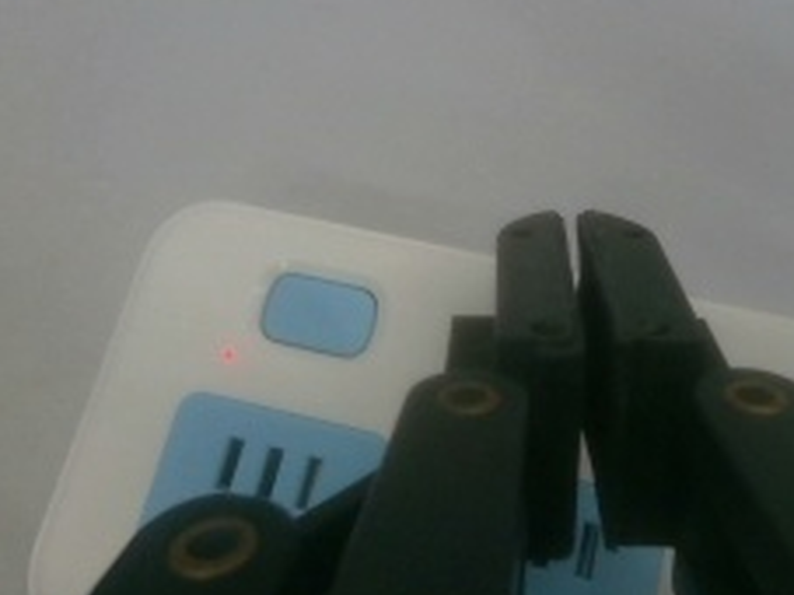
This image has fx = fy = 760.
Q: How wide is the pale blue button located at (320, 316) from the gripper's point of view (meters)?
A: Just about 0.011 m.
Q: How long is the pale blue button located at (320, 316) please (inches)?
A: About 0.7 in.
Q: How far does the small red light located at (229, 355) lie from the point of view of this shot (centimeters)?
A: The camera is 11.9 cm from the small red light located at (229, 355).
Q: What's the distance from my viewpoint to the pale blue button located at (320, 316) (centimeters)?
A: I'd estimate 12.0 cm.
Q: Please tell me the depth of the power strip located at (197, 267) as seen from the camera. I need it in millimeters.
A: The depth is 124 mm.
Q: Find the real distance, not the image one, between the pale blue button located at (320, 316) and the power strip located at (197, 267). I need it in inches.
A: About 0.9 in, straight-line.
